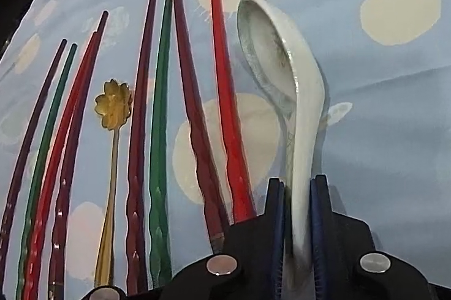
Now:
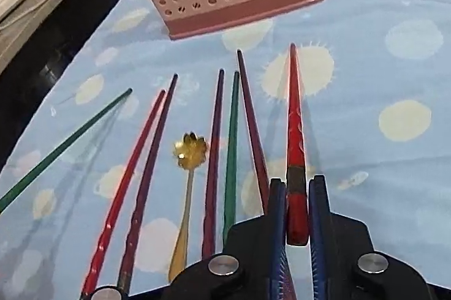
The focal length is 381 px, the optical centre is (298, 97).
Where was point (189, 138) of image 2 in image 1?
[110, 86]
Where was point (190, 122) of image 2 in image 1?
[117, 66]
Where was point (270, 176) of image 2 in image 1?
[209, 125]
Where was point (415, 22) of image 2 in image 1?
out of view
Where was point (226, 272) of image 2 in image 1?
on the gripper
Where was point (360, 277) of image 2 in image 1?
on the gripper
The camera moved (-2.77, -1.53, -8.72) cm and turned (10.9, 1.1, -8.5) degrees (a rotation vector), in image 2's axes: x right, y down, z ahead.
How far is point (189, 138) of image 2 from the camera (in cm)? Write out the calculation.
Match in image 1: (110, 86)
Lens distortion: too large to triangulate
Depth ≈ 27.7 cm
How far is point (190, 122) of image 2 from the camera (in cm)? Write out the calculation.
Match in image 1: (117, 66)
Lens distortion: too large to triangulate
Depth ≈ 30.7 cm
